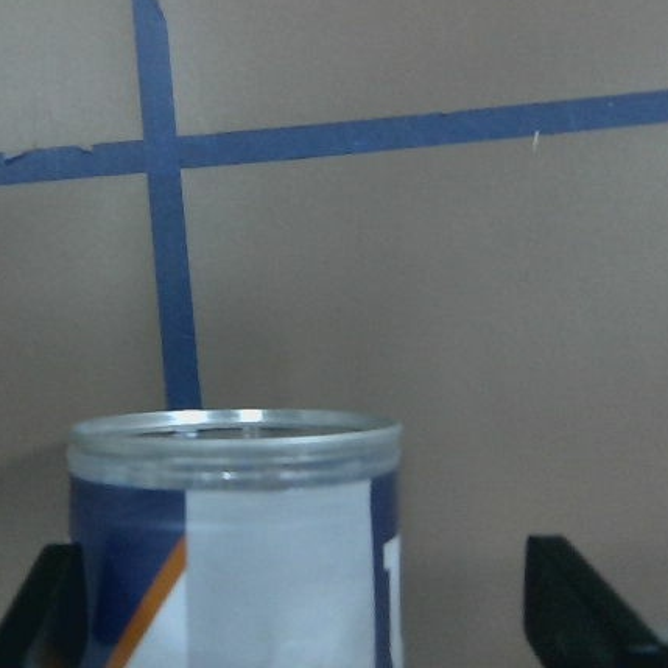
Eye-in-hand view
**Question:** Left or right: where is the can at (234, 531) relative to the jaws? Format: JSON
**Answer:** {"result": "left"}

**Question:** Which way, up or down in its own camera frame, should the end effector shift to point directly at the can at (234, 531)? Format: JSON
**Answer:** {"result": "up"}

